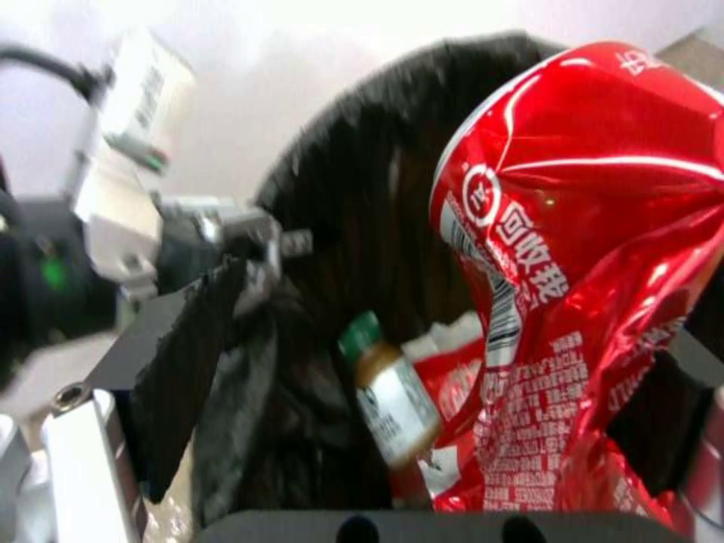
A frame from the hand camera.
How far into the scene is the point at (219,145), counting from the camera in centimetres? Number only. 46.3
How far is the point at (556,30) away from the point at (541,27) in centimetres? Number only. 5.2
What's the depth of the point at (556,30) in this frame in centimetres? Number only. 62.8
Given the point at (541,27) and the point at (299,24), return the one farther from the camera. point at (541,27)
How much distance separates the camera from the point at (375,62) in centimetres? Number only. 50.3
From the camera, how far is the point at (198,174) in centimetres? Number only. 47.1
